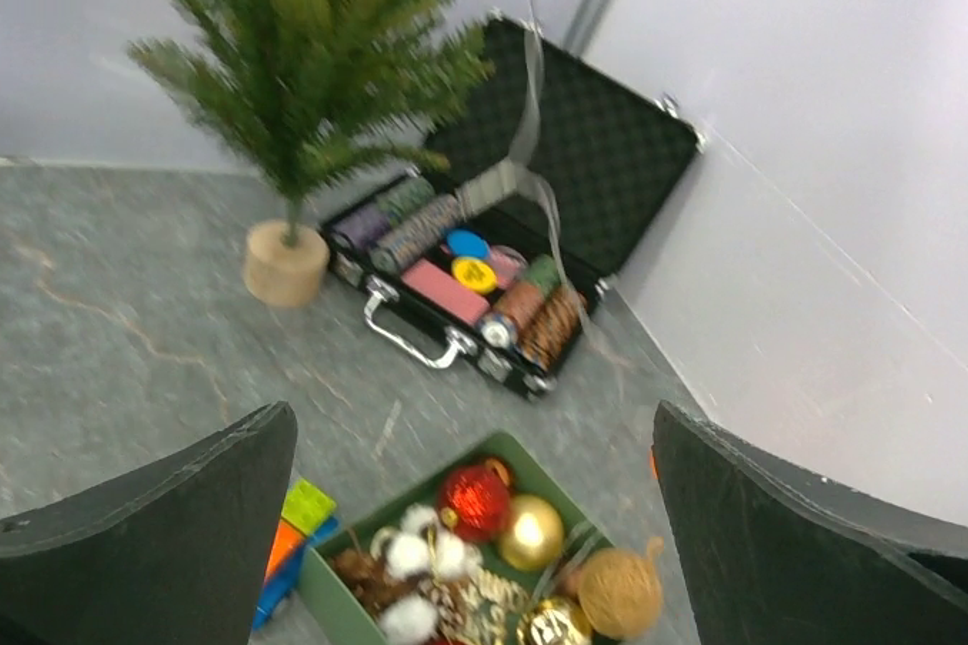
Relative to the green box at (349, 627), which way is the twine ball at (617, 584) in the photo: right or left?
right
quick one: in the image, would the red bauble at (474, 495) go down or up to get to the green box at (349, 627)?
down
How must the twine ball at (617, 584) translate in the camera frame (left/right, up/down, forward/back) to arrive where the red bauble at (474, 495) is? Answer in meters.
left: 0.098, up: 0.054, forward: 0.029
